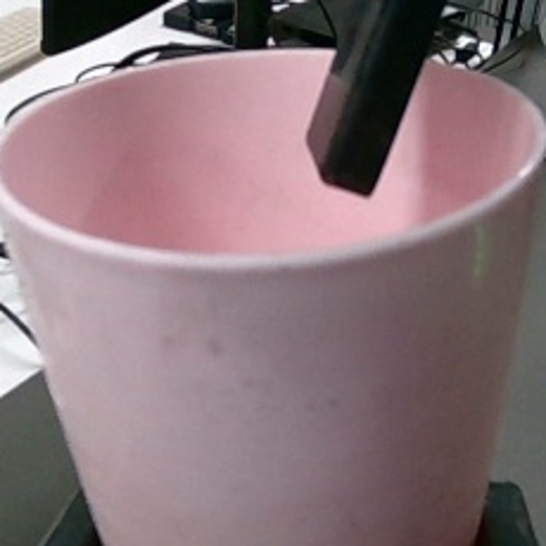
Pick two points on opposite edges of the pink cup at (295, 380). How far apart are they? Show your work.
Real size ≈ 5.7 cm
Opposite edges: (40, 341), (500, 412)
Size in the image = √((500 − 40)² + (412 − 341)²) = 465 px
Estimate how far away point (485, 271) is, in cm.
10.1
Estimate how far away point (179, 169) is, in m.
0.145
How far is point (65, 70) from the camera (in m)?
1.202
